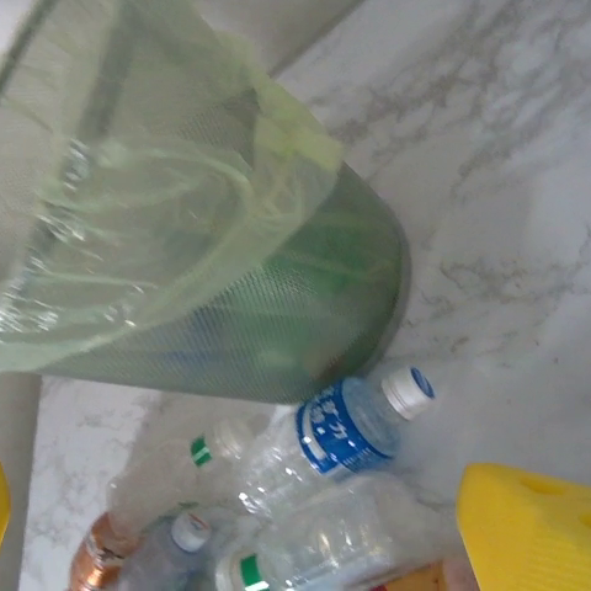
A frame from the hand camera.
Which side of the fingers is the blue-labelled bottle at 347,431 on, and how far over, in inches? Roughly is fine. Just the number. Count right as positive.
3
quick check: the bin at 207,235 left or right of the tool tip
left
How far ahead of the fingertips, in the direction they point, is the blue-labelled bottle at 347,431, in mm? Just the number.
182
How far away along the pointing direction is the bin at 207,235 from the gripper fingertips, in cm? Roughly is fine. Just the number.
15
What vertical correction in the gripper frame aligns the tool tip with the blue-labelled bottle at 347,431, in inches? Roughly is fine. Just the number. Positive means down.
5
